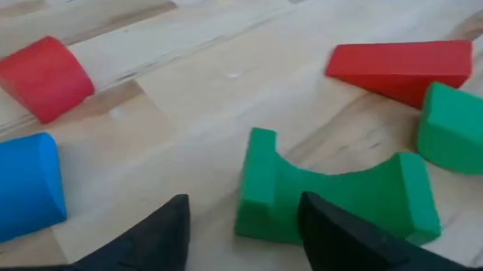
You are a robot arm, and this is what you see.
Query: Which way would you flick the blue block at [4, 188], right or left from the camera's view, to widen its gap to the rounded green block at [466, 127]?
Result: left
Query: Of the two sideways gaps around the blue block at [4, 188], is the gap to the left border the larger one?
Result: no
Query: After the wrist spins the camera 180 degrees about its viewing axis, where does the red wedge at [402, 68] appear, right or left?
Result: left
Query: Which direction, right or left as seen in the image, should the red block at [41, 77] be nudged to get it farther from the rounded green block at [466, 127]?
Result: left
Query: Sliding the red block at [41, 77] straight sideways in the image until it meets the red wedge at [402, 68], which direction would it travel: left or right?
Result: right
